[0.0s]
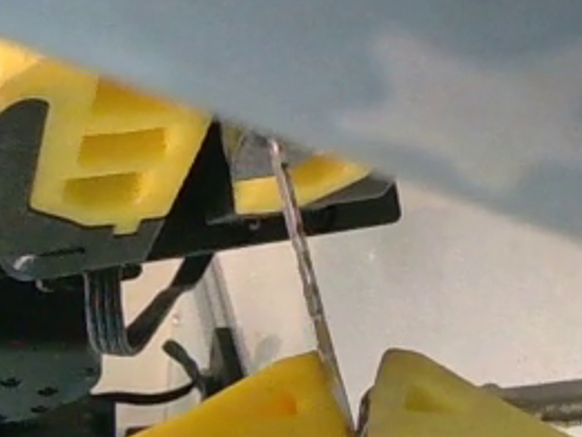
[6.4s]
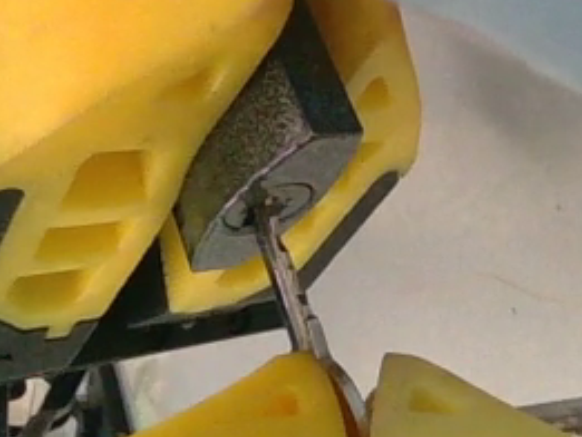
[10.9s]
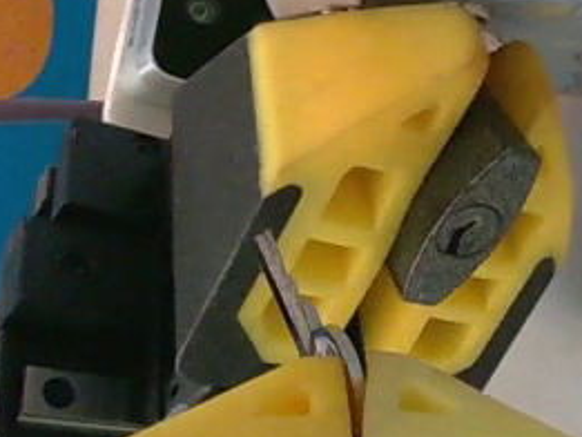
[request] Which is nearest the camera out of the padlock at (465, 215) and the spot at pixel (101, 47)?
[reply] the padlock at (465, 215)
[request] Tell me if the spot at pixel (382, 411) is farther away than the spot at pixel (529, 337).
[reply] no
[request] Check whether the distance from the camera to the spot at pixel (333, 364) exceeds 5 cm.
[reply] yes
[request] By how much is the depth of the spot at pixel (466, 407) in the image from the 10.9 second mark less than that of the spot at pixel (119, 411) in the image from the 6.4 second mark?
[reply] 45.2 cm
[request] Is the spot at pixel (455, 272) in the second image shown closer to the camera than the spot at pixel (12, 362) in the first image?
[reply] yes
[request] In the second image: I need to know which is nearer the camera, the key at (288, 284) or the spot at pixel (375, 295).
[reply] the key at (288, 284)
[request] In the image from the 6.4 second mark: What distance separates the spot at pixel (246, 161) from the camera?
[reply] 9.4 cm
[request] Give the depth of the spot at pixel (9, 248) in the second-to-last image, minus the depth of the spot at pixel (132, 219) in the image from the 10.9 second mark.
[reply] -8.4 cm
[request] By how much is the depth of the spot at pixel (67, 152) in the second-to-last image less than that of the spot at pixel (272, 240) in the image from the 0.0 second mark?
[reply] 6.6 cm
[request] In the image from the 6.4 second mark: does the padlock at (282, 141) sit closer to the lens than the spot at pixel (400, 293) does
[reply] yes
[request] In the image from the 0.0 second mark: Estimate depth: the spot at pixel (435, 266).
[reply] 26.0 cm
